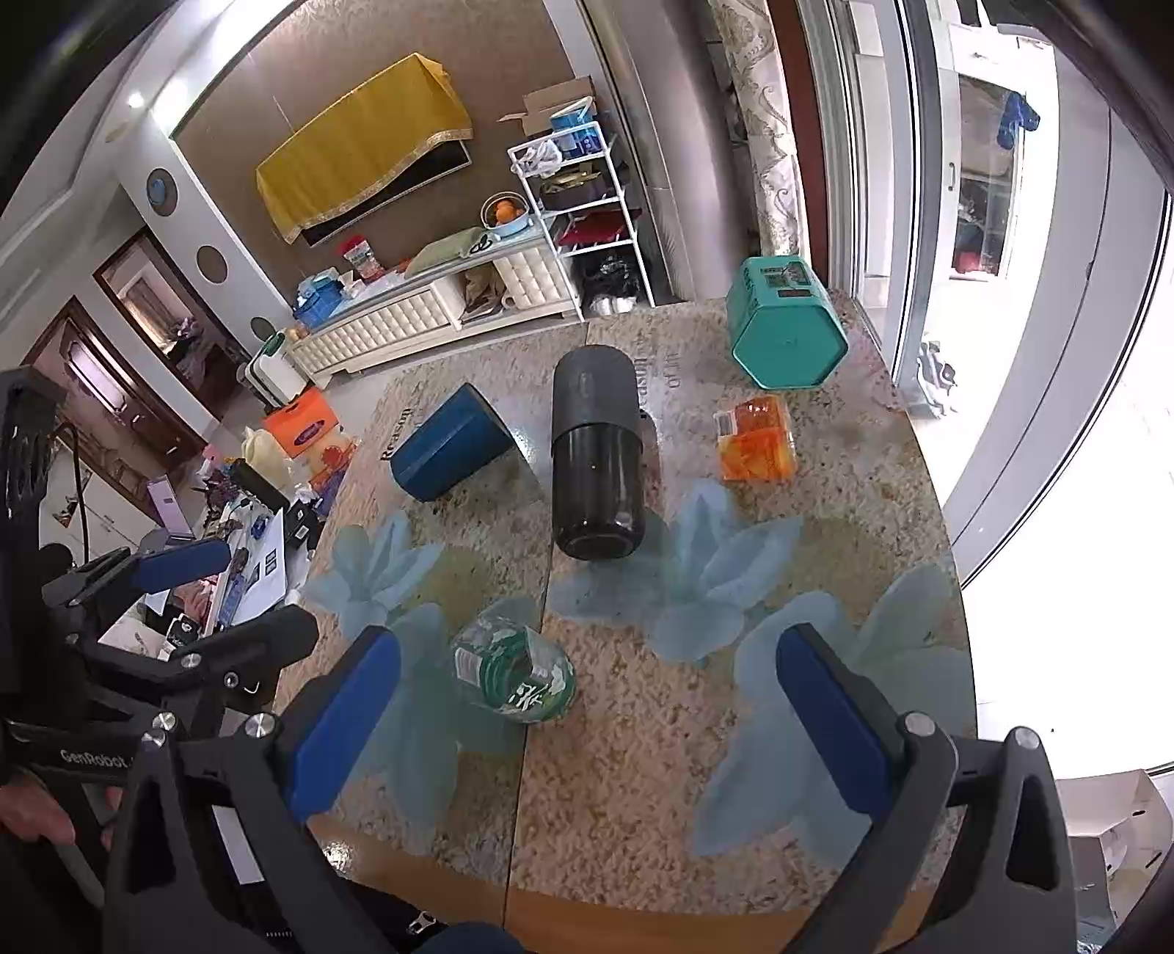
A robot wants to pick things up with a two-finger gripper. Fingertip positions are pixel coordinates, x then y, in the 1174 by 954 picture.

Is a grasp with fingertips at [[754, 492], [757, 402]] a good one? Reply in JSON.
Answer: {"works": true}

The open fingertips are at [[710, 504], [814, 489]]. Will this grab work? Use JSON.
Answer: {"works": false, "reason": "misses"}

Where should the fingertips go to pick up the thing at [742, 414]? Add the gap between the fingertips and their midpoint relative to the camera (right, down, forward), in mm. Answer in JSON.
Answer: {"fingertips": [[705, 453], [803, 441]], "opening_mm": 77, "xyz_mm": [124, -39, 326]}

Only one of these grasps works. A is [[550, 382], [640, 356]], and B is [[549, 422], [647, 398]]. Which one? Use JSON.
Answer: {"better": "B", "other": "slips"}

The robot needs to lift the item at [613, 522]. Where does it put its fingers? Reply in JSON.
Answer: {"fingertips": [[547, 454], [652, 434]]}

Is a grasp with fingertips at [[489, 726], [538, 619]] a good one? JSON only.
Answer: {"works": true}

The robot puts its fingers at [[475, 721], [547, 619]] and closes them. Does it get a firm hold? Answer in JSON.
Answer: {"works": true}

